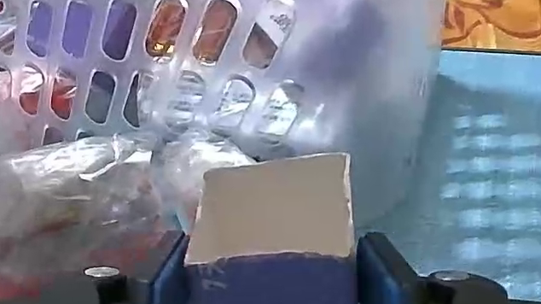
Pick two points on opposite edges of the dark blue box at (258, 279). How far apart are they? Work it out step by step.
True size ≈ 2.9 cm
Opposite edges: (197, 284), (355, 273)
Apparent size = √((355 - 197)² + (284 - 273)²) = 158 px
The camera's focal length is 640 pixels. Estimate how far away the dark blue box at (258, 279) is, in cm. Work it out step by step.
Depth = focal length × true size / apparent size = 640 × 2.9 / 158 = 11.7 cm
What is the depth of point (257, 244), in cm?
11.5
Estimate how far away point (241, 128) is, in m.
0.197
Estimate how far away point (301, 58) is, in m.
0.178
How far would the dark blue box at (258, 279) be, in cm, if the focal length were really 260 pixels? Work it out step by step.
Depth = focal length × true size / apparent size = 260 × 2.9 / 158 = 4.8 cm
